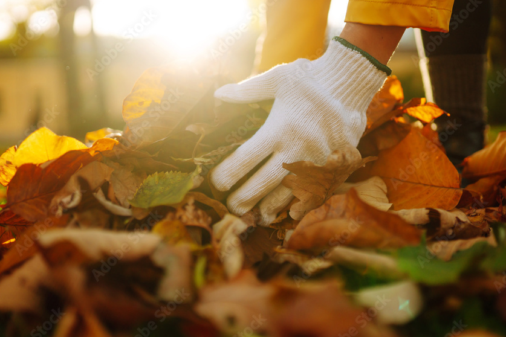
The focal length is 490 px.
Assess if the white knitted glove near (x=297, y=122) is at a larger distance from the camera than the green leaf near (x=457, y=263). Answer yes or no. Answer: yes
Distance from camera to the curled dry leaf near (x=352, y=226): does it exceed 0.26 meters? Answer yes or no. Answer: yes
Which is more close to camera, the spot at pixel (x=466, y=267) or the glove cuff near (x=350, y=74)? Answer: the spot at pixel (x=466, y=267)
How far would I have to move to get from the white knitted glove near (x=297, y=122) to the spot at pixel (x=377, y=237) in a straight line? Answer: 18.5 centimeters
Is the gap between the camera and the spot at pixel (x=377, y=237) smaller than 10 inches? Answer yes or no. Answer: no
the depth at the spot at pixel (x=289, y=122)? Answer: 52.4 centimeters
